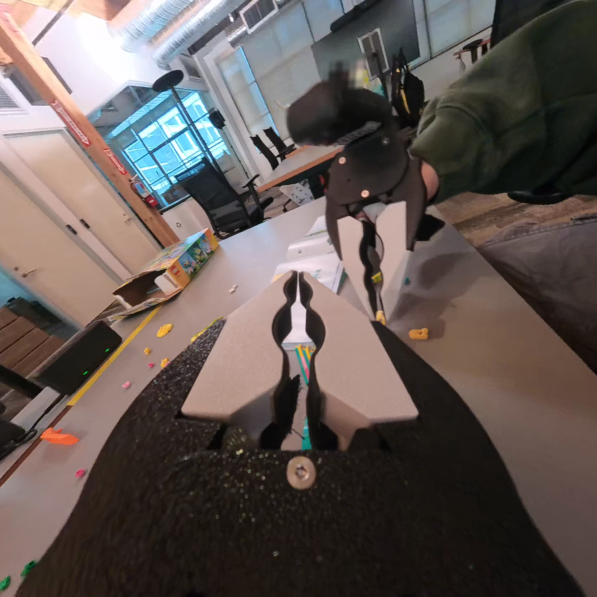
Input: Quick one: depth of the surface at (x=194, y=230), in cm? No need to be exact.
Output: 446 cm
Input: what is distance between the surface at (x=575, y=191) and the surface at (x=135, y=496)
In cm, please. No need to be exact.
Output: 44 cm
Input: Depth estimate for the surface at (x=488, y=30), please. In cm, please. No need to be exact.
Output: 477 cm
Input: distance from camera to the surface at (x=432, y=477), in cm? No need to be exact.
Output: 5 cm
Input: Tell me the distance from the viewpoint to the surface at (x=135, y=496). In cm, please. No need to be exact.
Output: 5 cm
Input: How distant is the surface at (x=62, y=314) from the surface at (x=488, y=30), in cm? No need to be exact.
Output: 868 cm
